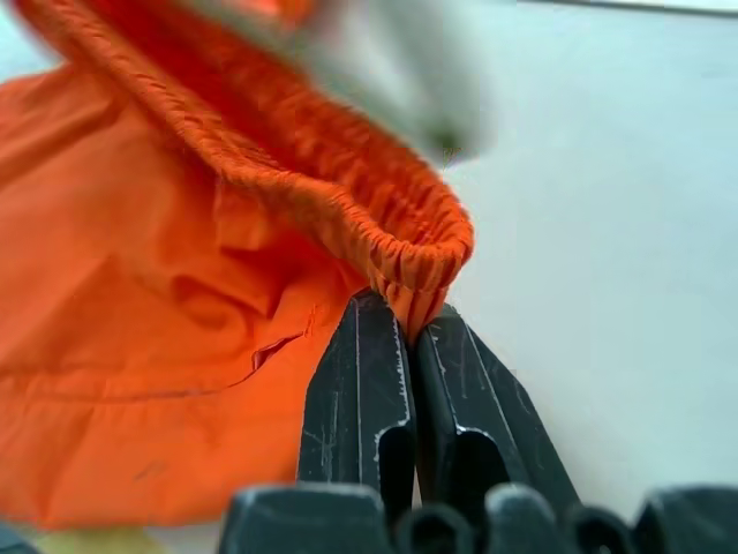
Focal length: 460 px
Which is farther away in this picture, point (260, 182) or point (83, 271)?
point (83, 271)
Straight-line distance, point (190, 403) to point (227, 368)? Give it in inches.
0.6
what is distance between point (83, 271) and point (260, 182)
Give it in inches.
4.7
